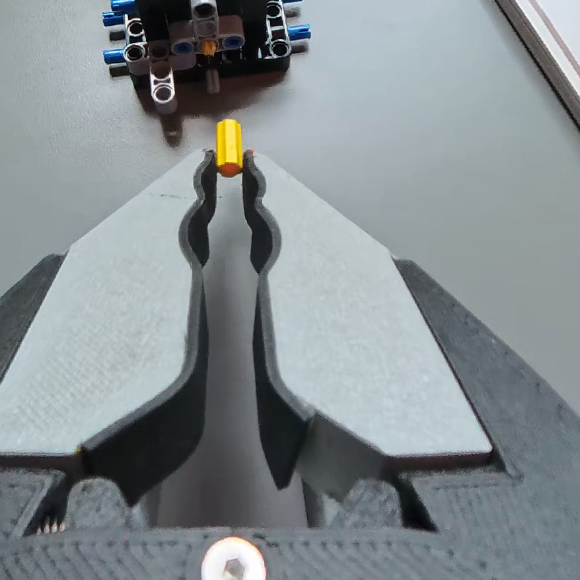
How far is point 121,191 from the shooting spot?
164 mm

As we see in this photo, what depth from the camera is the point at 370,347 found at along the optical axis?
83 millimetres

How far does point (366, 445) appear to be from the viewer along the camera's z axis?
7.0 centimetres

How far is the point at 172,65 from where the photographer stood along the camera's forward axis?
6.33 inches

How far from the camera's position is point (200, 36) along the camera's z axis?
0.493 feet

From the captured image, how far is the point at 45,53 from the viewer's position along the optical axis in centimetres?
17.2

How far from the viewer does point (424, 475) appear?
0.069 metres

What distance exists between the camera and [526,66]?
183mm

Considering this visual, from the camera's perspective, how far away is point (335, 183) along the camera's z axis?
0.556ft
